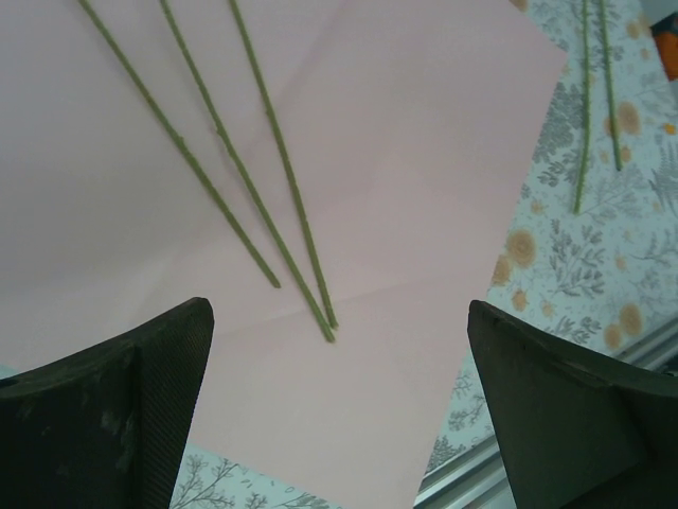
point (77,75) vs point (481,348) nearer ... Point (481,348)
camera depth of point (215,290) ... 30.5 centimetres
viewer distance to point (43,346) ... 25.9 centimetres
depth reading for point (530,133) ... 46.2 centimetres
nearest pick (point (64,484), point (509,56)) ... Point (64,484)
